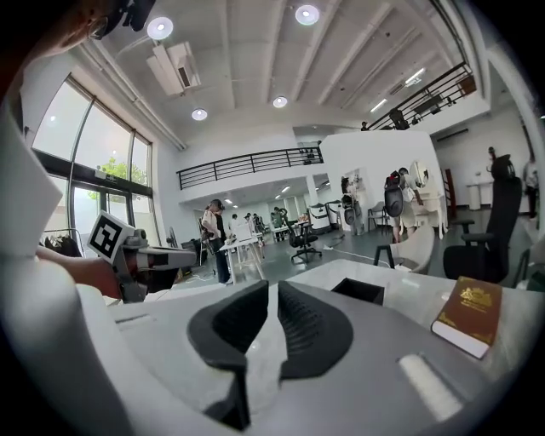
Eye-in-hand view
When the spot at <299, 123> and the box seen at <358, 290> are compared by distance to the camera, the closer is the box seen at <358, 290>.
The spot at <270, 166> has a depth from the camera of 5.05 m.
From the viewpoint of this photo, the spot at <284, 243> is 4.72 m away.
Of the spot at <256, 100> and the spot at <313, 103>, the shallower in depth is the spot at <256, 100>.
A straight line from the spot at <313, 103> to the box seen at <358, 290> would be 8.15 m long.
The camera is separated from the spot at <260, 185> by 5.00 m.
